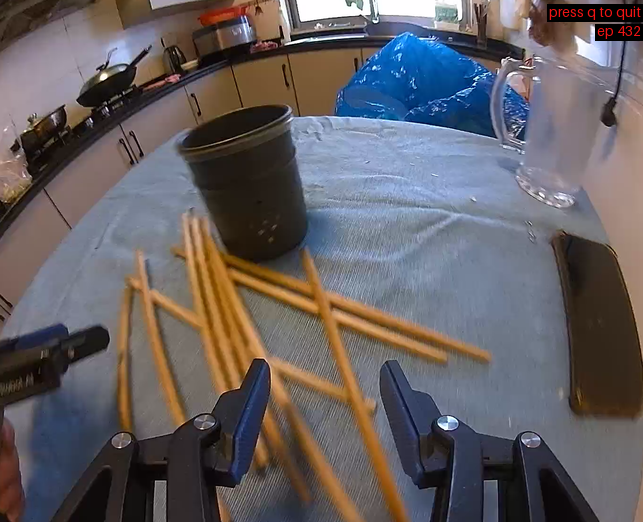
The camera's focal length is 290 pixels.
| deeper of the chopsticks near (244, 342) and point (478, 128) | Point (478, 128). |
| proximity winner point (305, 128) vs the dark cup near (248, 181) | The dark cup near (248, 181). |
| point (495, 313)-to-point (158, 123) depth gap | 852 mm. |
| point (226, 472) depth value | 58 mm. |
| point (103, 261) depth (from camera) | 264 mm. |
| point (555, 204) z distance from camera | 232 mm. |
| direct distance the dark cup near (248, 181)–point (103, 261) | 226 mm. |
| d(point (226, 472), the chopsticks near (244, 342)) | 115 mm. |
